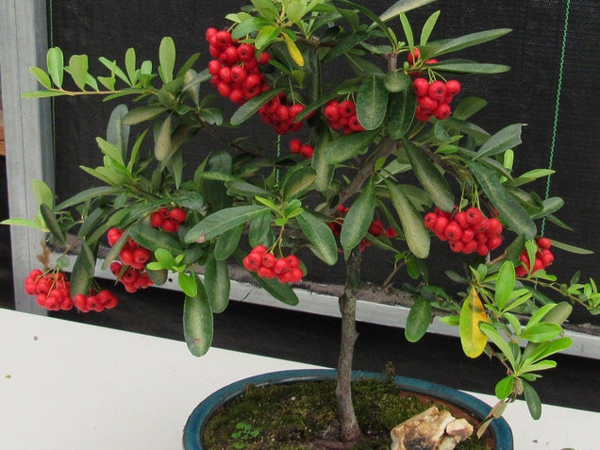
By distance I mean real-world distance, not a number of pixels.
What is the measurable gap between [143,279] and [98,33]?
64 centimetres

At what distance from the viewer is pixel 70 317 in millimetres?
1632

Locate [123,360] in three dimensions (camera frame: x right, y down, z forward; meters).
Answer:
(-0.24, 0.18, 1.31)

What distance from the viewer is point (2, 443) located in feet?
3.61

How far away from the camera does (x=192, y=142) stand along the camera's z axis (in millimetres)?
1383

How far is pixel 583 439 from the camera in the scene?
1.09 metres

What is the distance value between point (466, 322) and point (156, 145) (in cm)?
33

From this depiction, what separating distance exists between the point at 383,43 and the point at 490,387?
0.51 m

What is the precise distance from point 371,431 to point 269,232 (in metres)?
0.26

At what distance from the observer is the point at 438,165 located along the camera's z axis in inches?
31.3

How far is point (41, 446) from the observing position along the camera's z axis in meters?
1.09

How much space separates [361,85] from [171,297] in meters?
0.83

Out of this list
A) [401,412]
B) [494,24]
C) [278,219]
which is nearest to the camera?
[278,219]

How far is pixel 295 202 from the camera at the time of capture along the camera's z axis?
2.60 ft

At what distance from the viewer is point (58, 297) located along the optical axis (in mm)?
897

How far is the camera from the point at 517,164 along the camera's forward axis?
120 cm

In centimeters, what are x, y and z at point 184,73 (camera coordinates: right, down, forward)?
(-10, -14, 86)

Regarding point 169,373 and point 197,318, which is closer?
point 197,318

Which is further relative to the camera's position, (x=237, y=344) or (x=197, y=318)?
(x=237, y=344)

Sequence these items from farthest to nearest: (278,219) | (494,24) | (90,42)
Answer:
1. (90,42)
2. (494,24)
3. (278,219)

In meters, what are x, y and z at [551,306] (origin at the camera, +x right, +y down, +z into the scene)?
(0.22, 0.07, 0.79)

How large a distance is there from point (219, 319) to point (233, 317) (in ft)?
0.10

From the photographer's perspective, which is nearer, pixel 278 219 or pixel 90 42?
pixel 278 219
